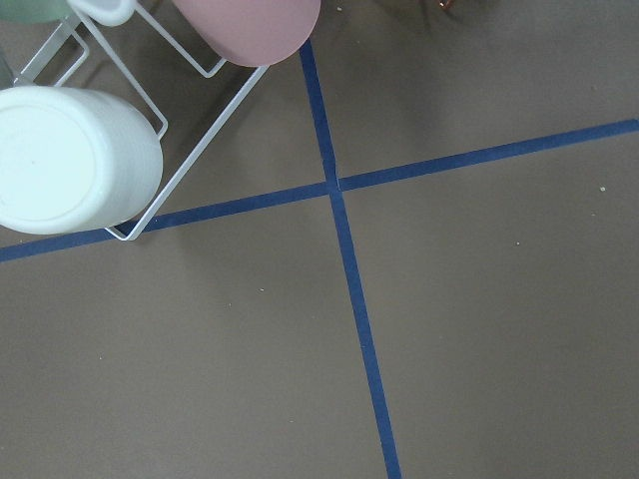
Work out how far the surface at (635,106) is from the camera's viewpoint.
13.6 inches.

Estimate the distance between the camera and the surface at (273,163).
13.3 inches.

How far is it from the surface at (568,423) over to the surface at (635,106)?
9.6 inches.

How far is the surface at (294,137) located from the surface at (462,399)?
9.1 inches.

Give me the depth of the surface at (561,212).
13.6 inches.

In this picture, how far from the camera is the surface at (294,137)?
13.3 inches.

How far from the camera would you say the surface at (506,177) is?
13.5 inches.

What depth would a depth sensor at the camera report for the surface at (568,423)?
13.7 inches.

